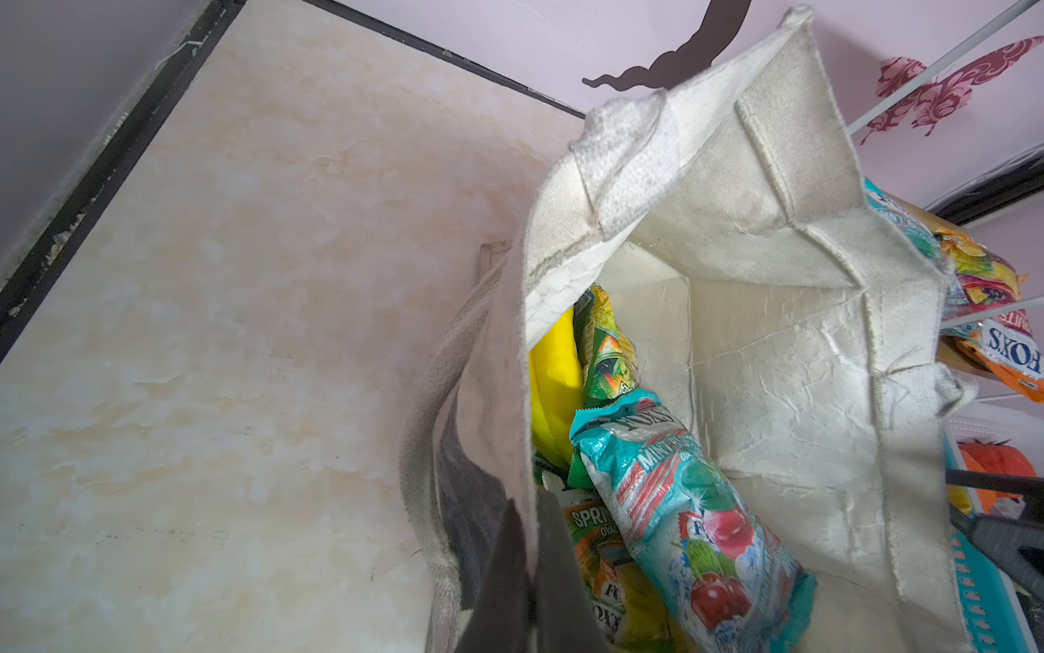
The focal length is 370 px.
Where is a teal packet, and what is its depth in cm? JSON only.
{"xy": [734, 586], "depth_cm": 19.3}
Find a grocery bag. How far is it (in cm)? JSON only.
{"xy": [701, 205], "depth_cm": 21.7}
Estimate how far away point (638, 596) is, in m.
0.222
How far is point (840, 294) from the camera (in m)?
0.228
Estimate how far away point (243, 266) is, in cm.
31.2
